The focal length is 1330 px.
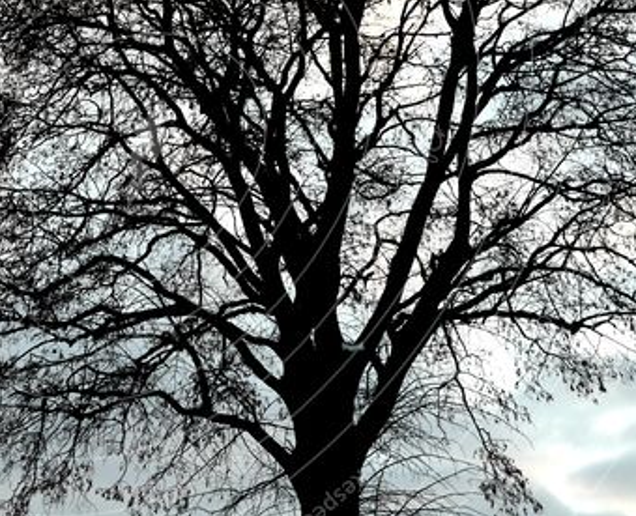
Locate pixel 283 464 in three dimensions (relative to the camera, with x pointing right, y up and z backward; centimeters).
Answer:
(-48, -282, -1842)

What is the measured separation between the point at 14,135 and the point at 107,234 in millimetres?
1933

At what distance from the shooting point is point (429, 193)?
18.9 meters

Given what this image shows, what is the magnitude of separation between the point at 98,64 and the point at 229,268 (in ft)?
11.4

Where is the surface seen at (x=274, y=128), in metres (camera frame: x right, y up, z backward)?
(-0.64, 1.89, -19.39)

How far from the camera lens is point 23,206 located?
59.6 feet

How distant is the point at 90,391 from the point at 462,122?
632 centimetres

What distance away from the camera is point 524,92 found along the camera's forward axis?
1930 cm

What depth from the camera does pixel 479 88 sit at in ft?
63.8

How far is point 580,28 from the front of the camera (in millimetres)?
19187

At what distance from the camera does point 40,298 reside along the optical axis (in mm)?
17703

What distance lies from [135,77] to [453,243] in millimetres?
5127

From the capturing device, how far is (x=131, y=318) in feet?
60.8

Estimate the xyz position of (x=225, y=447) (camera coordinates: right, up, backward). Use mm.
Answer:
(-1288, -2629, -18561)

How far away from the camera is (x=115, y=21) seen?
18974 mm

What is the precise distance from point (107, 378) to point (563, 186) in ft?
22.6

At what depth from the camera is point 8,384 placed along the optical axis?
17648mm

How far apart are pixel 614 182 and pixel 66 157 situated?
7674 mm
